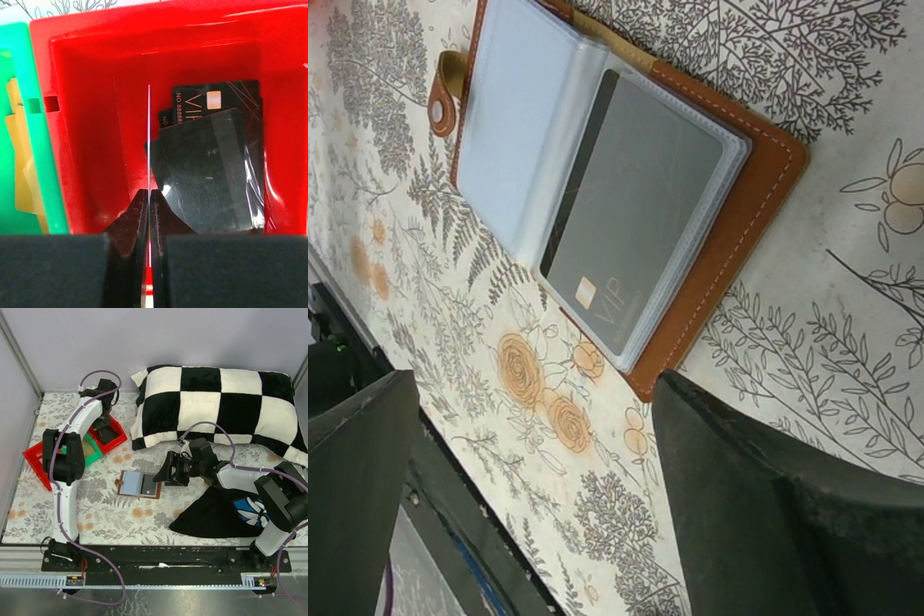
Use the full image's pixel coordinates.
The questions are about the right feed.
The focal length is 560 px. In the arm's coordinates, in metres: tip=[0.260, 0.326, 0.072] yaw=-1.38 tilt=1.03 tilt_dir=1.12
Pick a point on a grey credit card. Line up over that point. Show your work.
Grey credit card: pixel (634, 231)
Going straight down, the gripper lands at: (680, 332)
Offset right in the picture ≈ -0.018 m
Offset up in the picture ≈ 0.031 m
Picture right, in the arm's axes = (cos(yaw), sin(yaw)) = (cos(-1.38), sin(-1.38)) = (0.190, -0.982)
Picture up, in the arm's axes = (-sin(yaw), cos(yaw)) = (0.982, 0.190)
Move = offset right × picture right + offset up × picture up = -0.018 × (0.190, -0.982) + 0.031 × (0.982, 0.190) = (0.027, 0.024) m
Target = tip + move = (0.260, 0.326) + (0.027, 0.024) = (0.287, 0.350) m
Distance to move = √(0.027² + 0.024²) = 0.036 m
Lined up before the move (within 0.02 m)? 0.036 ≥ 0.02, so no
